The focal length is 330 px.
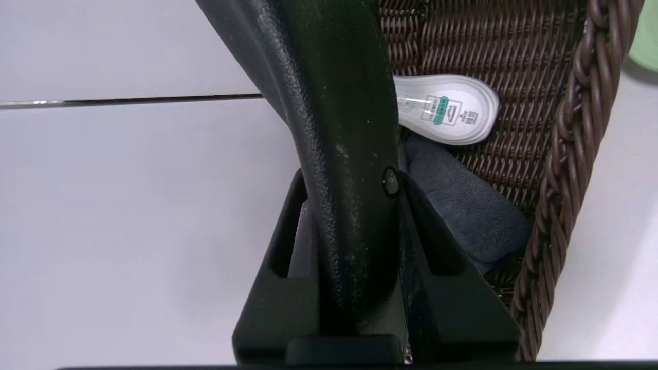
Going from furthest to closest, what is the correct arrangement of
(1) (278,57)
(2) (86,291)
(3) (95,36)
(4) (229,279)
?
(4) (229,279) > (2) (86,291) > (3) (95,36) > (1) (278,57)

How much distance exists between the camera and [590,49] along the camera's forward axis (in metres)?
0.129

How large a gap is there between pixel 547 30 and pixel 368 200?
0.219 m

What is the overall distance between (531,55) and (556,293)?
0.177m

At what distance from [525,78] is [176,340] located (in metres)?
0.351

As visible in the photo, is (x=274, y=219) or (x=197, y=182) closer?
(x=197, y=182)

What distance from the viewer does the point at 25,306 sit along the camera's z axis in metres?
0.217

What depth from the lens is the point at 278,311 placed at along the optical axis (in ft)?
0.217

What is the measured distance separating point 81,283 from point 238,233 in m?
0.115

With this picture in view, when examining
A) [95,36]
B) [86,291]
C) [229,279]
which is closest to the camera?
[95,36]

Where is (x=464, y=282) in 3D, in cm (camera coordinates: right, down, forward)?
(3.0, 2.1, 7.2)

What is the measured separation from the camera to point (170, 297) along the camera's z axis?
0.274 m

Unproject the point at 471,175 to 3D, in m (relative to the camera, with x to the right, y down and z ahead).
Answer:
(0.107, -0.009, 0.247)

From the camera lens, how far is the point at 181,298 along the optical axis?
28.0cm

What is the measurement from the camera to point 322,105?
0.231ft

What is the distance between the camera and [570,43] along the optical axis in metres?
0.207

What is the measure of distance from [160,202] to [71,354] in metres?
0.130

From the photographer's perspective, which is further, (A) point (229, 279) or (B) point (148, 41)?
(A) point (229, 279)

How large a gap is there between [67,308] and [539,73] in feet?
1.206

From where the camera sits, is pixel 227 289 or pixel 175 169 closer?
pixel 175 169

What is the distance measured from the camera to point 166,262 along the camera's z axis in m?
0.263

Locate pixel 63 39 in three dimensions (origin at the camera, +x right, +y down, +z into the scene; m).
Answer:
(-0.155, -0.086, 0.191)

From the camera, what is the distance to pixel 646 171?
0.641 feet
